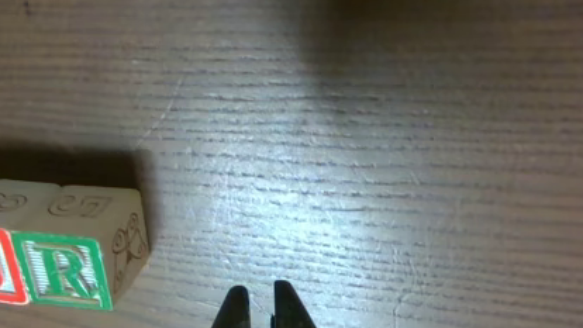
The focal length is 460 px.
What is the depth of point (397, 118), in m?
0.129
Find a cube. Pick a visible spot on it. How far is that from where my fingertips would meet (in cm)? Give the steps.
Where the fingertips would meet: at (248, 323), depth ≈ 9.5 cm
Cube: at (82, 248), depth ≈ 13.4 cm
Ahead = object depth - fingertip depth = 13.4 - 9.5 = 3.9 cm
Right of the fingertips ≈ -4.9 cm
Down from the fingertips ≈ -0.7 cm
Total distance = sqrt(ahead^2 + right^2 + down^2) = sqrt(3.9^2 + (-4.9)^2 + (-0.7)^2) = 6.3 cm
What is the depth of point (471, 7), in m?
0.115
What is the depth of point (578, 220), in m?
0.131
